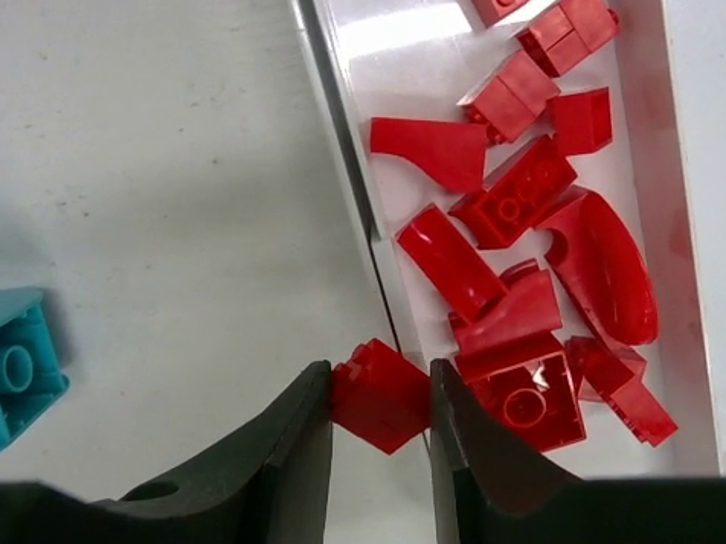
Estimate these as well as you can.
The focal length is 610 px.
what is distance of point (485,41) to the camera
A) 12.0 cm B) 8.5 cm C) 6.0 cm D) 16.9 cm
D
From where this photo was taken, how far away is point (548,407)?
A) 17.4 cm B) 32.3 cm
A
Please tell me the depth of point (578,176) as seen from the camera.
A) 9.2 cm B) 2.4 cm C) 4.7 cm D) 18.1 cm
D
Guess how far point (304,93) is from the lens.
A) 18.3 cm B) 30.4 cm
A
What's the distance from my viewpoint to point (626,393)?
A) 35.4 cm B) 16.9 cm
B
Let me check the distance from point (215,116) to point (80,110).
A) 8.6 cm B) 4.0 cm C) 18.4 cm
B
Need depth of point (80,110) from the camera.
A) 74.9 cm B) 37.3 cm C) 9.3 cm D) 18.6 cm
D
